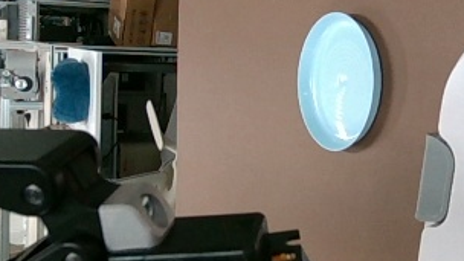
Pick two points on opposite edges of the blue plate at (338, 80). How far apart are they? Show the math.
Real size ≈ 18.0 cm
Opposite edges: (339, 12), (339, 150)
Size in pixels = 150 - 12 = 138 px
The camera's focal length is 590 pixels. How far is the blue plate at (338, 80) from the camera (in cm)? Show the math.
Distance = focal length * real size / size in pixels = 590 * 18.0 / 138 = 77.0 cm
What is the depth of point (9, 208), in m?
0.160
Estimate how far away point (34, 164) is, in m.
0.156
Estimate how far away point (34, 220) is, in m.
0.173
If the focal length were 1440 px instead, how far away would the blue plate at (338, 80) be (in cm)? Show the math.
Distance = focal length * real size / size in pixels = 1440 * 18.0 / 138 = 187.8 cm
